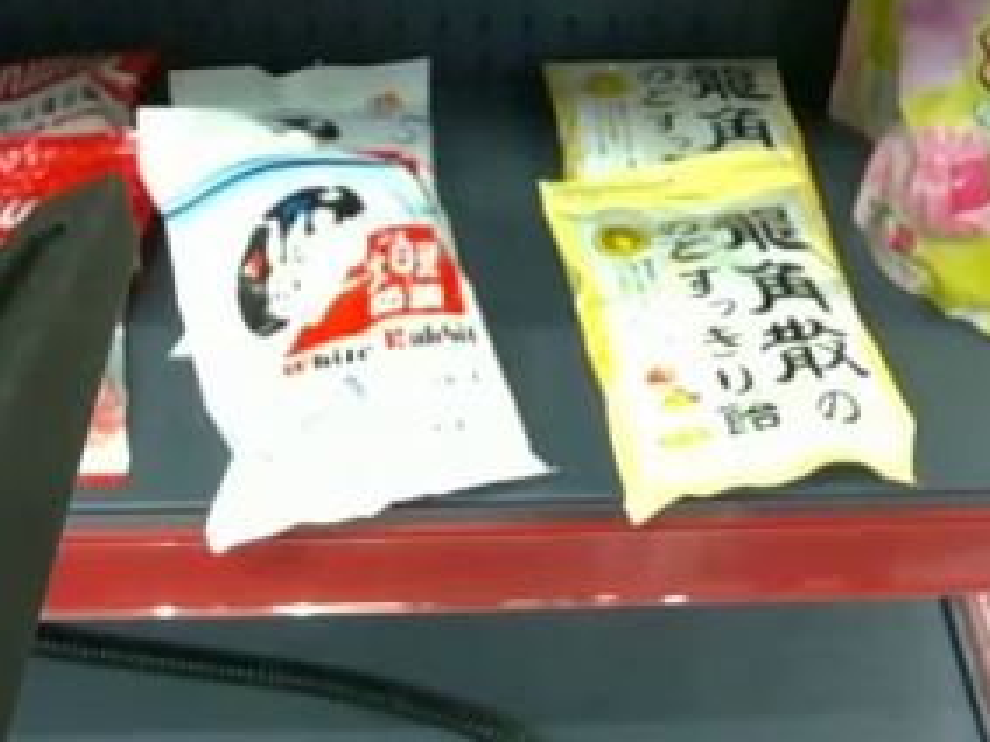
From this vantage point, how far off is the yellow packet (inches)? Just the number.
19.0

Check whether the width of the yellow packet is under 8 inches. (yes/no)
Yes.

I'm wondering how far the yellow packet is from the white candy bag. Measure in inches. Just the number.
6.3

